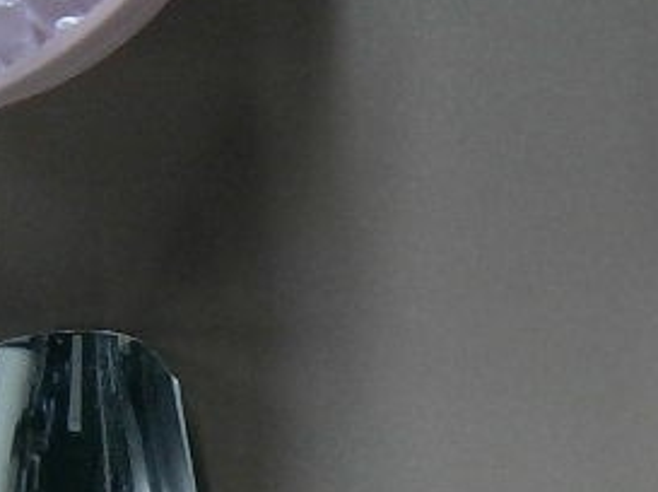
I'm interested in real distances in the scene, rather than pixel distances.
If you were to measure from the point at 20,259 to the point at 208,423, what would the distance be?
0.242ft

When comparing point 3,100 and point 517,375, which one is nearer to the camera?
point 3,100

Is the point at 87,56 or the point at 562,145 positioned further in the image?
the point at 562,145

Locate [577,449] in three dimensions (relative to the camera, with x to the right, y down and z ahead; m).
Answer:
(0.073, 0.060, 0.322)

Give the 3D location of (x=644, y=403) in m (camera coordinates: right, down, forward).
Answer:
(0.093, 0.046, 0.321)

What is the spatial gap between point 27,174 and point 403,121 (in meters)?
0.112

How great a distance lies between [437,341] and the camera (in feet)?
1.074

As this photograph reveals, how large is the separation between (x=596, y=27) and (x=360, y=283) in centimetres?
10.2

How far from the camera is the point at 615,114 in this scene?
0.327 metres

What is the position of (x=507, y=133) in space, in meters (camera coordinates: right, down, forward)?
(0.052, -0.033, 0.329)

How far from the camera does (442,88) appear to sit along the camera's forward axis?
0.332 metres

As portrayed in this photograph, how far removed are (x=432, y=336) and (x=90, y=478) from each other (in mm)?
106

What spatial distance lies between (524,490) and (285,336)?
0.277 feet

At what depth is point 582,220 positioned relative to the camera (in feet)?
1.069

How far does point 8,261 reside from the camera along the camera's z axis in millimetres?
340

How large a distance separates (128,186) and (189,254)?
0.087 ft

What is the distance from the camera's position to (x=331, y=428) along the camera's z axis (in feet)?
1.077

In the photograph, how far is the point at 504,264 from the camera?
0.327 m

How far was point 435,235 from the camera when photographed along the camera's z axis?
32.9cm

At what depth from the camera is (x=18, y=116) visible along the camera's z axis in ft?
1.124
